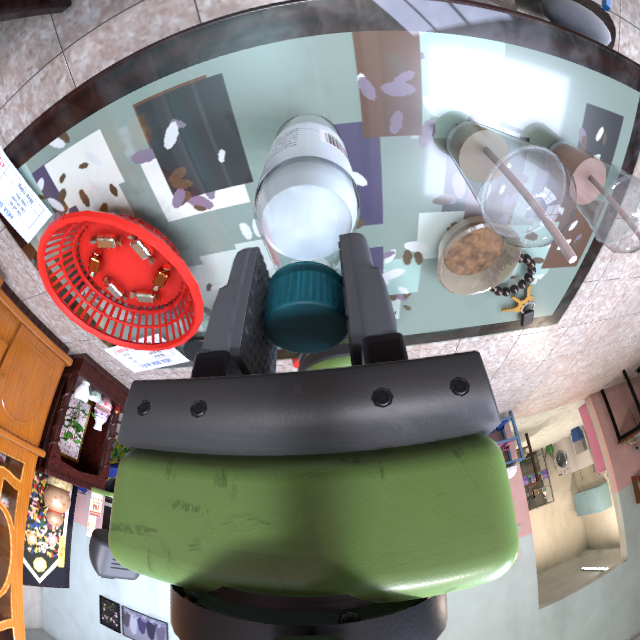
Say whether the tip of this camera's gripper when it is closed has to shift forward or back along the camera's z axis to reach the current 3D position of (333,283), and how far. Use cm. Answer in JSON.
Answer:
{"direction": "back", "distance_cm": 2.1}

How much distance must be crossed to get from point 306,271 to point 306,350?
0.032 meters

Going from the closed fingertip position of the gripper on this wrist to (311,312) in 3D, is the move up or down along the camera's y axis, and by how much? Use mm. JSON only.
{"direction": "down", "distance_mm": 18}

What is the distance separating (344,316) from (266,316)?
27 millimetres

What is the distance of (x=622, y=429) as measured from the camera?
7.095 feet

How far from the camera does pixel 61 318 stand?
119.5 centimetres

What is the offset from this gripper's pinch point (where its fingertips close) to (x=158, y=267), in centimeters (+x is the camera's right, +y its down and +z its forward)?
(-23.8, -5.9, 27.5)

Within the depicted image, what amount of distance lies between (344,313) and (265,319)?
2.8 centimetres

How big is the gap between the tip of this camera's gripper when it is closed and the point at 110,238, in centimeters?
36.6

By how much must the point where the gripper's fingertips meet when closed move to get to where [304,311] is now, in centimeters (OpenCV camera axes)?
(0.1, 1.7, -2.8)

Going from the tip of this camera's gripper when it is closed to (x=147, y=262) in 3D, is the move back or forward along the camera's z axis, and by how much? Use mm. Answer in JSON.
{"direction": "forward", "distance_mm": 265}

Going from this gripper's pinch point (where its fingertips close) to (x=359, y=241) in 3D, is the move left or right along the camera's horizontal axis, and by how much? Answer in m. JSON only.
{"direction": "right", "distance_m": 0.021}

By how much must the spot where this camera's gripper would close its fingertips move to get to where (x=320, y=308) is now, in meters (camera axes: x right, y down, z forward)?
(0.006, 0.016, -0.029)

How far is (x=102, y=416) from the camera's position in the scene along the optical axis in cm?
164.2

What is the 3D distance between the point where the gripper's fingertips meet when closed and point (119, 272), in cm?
42.3

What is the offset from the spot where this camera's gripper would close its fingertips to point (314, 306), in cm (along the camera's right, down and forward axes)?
(0.4, 1.6, -3.0)

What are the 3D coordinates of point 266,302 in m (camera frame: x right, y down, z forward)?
(-0.020, -0.007, 0.110)

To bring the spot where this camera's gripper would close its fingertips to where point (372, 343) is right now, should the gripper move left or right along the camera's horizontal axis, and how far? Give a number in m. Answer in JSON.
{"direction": "right", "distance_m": 0.020}

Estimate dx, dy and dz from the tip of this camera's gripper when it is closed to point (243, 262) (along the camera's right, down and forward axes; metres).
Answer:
(-0.023, -0.002, -0.020)

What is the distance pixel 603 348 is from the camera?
166.9cm
